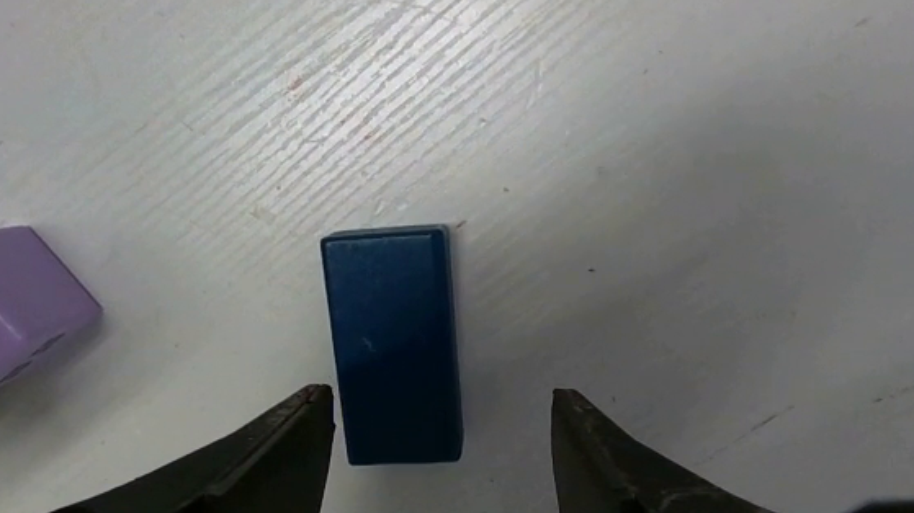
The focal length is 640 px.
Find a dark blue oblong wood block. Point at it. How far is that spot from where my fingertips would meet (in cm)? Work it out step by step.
Where the fingertips would meet: at (438, 402), depth ≈ 14.9 cm
Dark blue oblong wood block: at (389, 340), depth ≈ 15.7 cm
Ahead = object depth - fingertip depth = 15.7 - 14.9 = 0.8 cm
Right of the fingertips ≈ -1.2 cm
Down from the fingertips ≈ -1.4 cm
Straight-line distance = sqrt(ahead^2 + right^2 + down^2) = sqrt(0.8^2 + (-1.2)^2 + (-1.4)^2) = 2.0 cm
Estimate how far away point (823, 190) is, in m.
0.156
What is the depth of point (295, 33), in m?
0.153
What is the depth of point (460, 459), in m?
0.180
